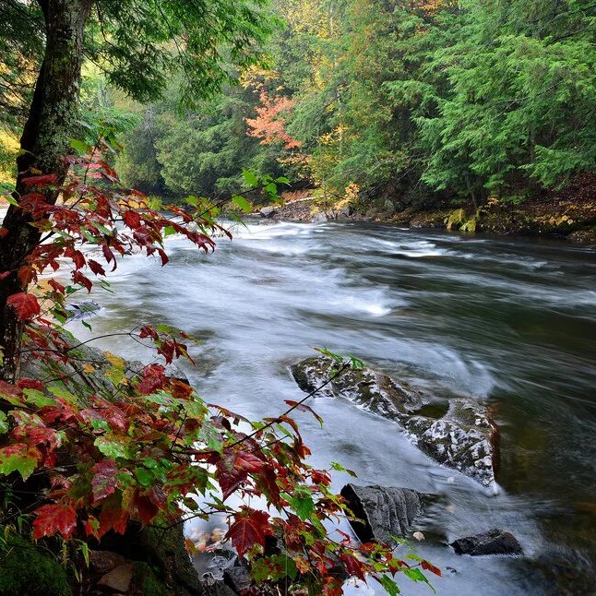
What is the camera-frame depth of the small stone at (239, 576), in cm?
272.9
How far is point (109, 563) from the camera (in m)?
2.080
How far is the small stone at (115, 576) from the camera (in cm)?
202.3
